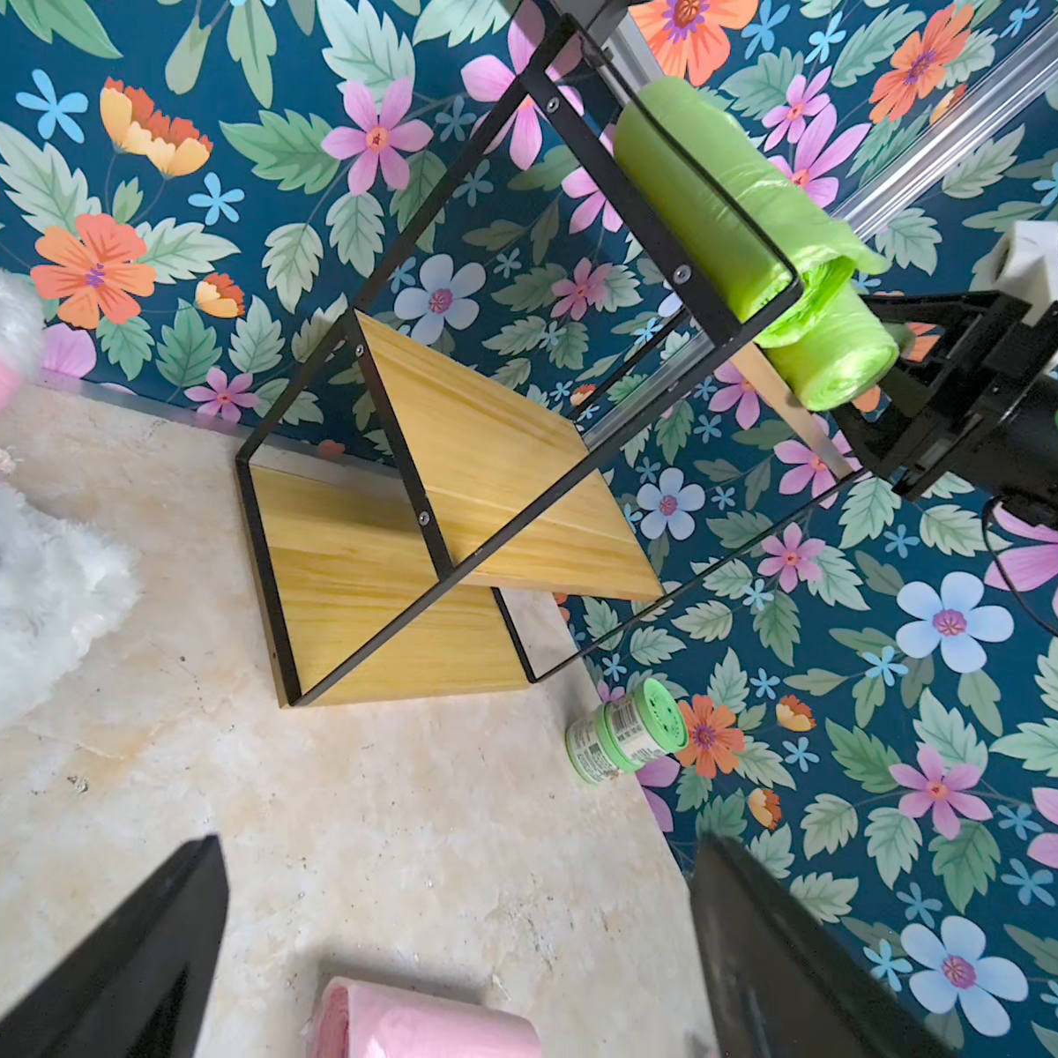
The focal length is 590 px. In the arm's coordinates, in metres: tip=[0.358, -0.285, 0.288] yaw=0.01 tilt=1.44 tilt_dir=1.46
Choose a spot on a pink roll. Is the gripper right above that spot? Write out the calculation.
Pink roll: at (423, 1020)
Going straight down, the gripper lands: below the image
Offset right in the image ≈ 0.174 m
Offset up in the image ≈ 0.059 m
Image right, in the arm's axes = (cos(yaw), sin(yaw)) = (cos(0.01), sin(0.01)) = (1.000, 0.010)
Image up, in the arm's axes = (-sin(yaw), cos(yaw)) = (-0.010, 1.000)
Move = offset right * image right + offset up * image up = 0.174 * (1.000, 0.010) + 0.059 * (-0.010, 1.000) = (0.173, 0.061) m
New position = tip + move = (0.358, -0.285) + (0.173, 0.061) = (0.531, -0.224) m
Length of the move = sqrt(0.173^2 + 0.061^2) = 0.183 m
Lined up (within 0.02 m)? 0.183 >= 0.02, so no
